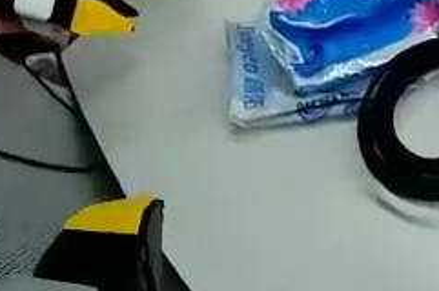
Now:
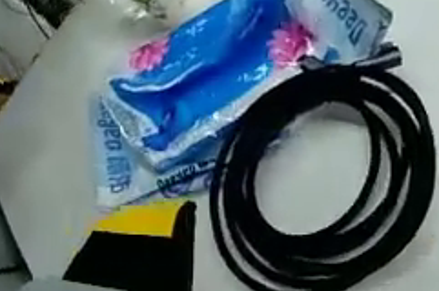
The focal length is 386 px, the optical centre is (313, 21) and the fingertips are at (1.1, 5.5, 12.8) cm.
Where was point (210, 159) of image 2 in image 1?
[352, 91]
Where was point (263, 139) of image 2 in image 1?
[401, 82]
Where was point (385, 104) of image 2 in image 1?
out of view
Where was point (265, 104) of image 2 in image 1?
[406, 56]
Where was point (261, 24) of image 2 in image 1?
out of view
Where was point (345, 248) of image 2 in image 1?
out of view
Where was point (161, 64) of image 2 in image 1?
[309, 8]
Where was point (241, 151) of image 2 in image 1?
[386, 86]
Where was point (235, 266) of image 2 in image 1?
[374, 173]
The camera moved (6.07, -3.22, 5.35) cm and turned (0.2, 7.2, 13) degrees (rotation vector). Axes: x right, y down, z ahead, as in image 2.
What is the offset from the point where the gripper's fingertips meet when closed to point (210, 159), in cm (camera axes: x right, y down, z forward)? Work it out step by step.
In image 1: (352, 91)
Lens distortion: too large to triangulate
Estimated depth ≈ 20.3 cm
Right of the camera ≈ -5.9 cm
Down from the camera ≈ 7.8 cm
From the fingertips = (right, down, depth) − fingertips = (-5.9, 7.8, 20.3) − (1.1, 5.5, 12.8) = (-7.0, 2.3, 7.5) cm
Would the fingertips close on that exact spot? no
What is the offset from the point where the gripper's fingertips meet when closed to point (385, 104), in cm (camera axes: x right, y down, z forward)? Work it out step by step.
In image 1: out of view, so can't triangulate
Estimated depth ≈ 17.2 cm
Right of the camera = (x − centre x) × depth ÷ focal length = (385 − 313) × 17.2 ÷ 386 = 3.2 cm
Down from the camera = (y − centre y) × depth ÷ focal length = (104 − 21) × 17.2 ÷ 386 = 3.7 cm
From the fingertips = (right, down, depth) − fingertips = (3.2, 3.7, 17.2) − (1.1, 5.5, 12.8) = (2.1, -1.8, 4.4) cm
Would the fingertips close on that exact spot? no
